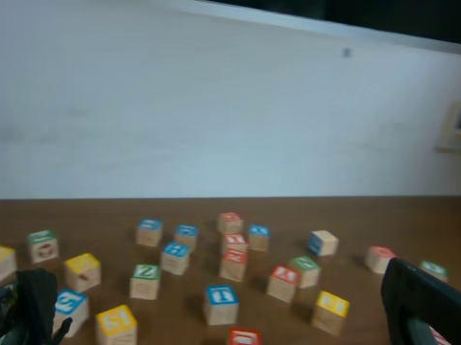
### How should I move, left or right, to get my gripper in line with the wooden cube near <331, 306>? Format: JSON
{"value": "right"}

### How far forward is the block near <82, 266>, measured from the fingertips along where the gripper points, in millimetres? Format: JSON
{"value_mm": 218}

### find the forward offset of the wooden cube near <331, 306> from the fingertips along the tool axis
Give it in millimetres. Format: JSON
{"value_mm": 187}

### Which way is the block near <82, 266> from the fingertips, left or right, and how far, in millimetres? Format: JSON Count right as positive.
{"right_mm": -155}

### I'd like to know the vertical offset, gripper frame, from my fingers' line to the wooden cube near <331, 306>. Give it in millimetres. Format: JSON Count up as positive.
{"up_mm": -228}

